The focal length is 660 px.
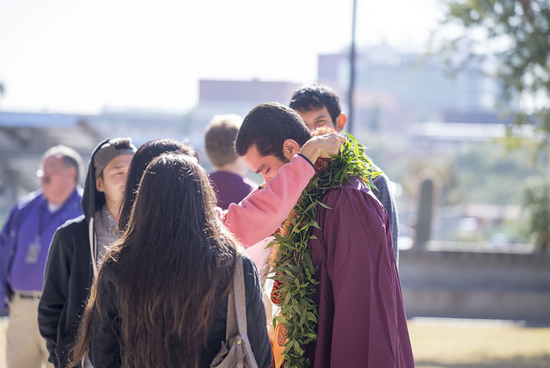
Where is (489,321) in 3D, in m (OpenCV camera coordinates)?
(4.64, 2.96, 14.22)

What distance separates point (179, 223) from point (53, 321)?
4.83 feet

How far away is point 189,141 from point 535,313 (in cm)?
1334

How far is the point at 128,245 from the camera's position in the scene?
2445 mm

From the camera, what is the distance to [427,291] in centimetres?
1467

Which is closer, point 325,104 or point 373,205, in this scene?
point 373,205

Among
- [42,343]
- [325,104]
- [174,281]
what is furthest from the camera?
[42,343]

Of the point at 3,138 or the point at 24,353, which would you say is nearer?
the point at 24,353

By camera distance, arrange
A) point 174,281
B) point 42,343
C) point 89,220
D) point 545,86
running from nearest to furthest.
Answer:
1. point 174,281
2. point 89,220
3. point 42,343
4. point 545,86

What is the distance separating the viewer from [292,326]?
3010mm

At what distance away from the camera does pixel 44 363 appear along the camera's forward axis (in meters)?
6.13

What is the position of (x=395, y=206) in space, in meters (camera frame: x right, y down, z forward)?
(0.65, 0.12, 3.53)

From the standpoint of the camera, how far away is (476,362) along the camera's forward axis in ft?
31.2

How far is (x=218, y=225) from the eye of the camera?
8.25 feet

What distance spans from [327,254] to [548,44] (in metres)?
9.69

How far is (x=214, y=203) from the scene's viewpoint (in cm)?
259

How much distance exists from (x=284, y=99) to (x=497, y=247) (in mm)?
60241

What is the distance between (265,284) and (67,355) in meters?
1.07

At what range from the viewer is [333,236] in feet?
9.63

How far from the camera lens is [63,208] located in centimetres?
587

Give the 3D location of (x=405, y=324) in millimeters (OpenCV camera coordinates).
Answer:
(580, 626, 2928)

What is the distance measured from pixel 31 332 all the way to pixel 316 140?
3.56m
